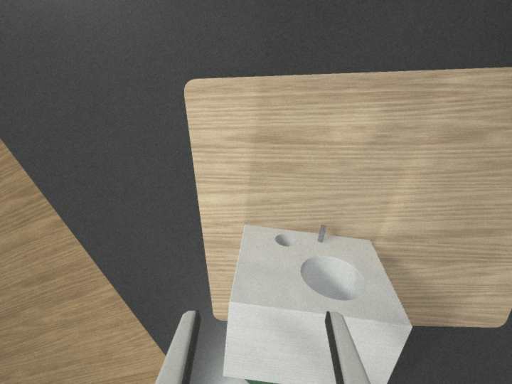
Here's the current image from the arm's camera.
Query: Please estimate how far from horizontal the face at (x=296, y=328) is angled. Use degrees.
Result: ~0 degrees
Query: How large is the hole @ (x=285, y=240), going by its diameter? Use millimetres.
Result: ~16 mm
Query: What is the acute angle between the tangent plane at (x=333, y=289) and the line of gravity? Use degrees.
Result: ~64 degrees
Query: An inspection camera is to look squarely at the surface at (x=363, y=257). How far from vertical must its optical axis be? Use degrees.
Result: ~90 degrees
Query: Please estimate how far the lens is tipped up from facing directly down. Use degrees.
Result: ~25 degrees
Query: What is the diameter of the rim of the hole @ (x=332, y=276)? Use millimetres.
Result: ~42 mm
